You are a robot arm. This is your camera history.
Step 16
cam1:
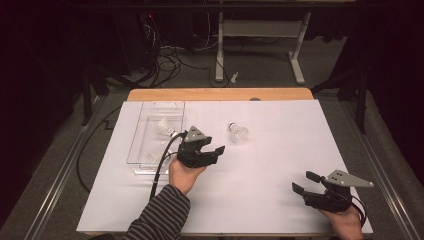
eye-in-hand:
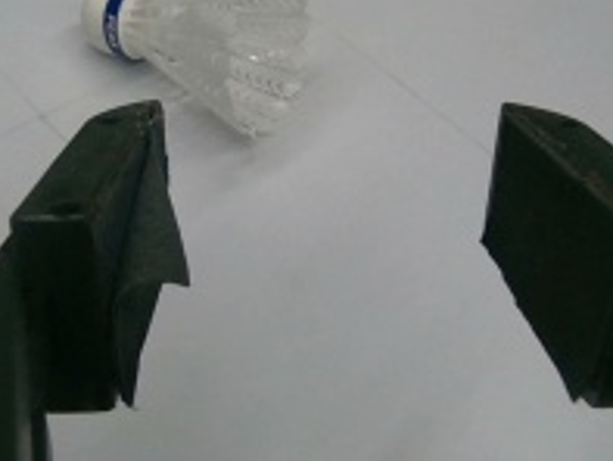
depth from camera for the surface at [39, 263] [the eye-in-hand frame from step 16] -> 8 cm
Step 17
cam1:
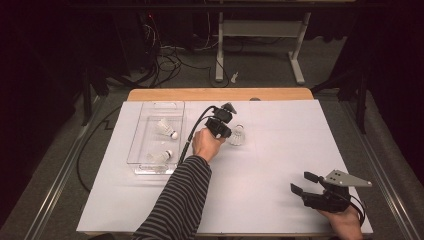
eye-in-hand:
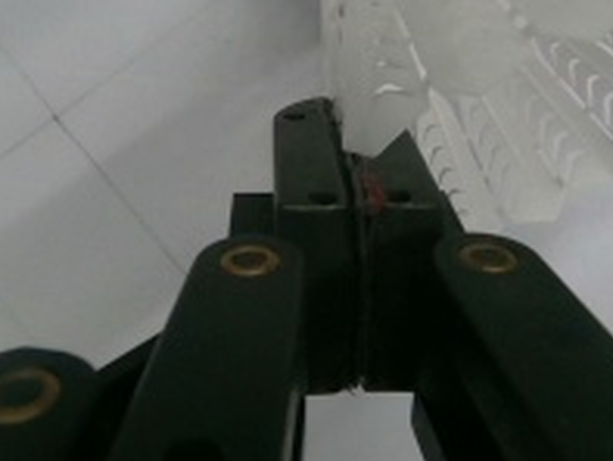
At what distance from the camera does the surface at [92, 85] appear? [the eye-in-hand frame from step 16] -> 24 cm
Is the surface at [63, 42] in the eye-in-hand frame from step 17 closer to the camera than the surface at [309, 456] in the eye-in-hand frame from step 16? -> yes
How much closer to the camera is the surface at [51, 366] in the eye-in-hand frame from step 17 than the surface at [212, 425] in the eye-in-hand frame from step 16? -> 11 cm
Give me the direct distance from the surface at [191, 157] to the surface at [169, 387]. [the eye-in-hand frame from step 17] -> 8 cm
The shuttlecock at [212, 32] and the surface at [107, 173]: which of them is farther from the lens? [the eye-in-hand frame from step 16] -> the shuttlecock at [212, 32]
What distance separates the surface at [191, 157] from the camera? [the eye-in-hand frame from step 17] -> 14 cm
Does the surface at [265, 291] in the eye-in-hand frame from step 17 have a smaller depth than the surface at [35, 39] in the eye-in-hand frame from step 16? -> yes
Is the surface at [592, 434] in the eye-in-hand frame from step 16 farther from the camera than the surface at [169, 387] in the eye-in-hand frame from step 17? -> yes
